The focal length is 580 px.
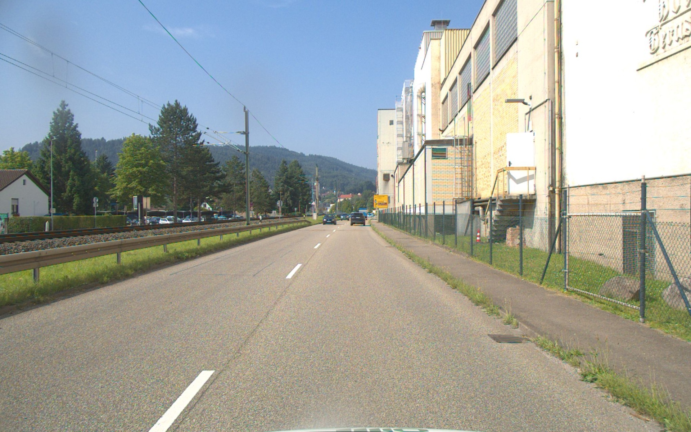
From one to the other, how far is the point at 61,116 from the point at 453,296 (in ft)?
215

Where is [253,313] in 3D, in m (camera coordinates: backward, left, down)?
(-9.11, 1.53, 1.50)

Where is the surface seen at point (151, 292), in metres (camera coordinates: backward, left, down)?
(-11.44, 3.93, 1.50)

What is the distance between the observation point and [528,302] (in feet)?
32.5

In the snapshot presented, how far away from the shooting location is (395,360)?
6.25m

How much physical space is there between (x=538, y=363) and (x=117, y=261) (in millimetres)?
13186

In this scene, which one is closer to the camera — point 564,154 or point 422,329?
point 422,329

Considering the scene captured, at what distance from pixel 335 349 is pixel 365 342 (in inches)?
19.4

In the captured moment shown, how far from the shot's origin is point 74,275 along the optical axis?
1316 centimetres

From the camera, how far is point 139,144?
7651cm

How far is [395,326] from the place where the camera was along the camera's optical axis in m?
8.22

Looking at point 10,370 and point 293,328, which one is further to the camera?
point 293,328

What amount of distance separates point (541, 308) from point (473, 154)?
23.6 m

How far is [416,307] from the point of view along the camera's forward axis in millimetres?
9913

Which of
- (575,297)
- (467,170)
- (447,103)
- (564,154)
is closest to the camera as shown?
(575,297)

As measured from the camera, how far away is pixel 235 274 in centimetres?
1477

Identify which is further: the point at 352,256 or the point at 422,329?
the point at 352,256

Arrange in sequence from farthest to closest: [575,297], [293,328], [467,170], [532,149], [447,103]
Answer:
[447,103] > [467,170] > [532,149] > [575,297] > [293,328]

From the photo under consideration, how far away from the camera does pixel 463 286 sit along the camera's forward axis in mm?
11827

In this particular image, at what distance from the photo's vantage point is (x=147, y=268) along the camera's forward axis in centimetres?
1504

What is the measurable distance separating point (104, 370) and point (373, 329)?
3518mm

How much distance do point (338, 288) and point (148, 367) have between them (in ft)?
21.9

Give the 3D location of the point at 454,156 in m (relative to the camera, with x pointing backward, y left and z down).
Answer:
(-32.29, -5.72, -2.95)
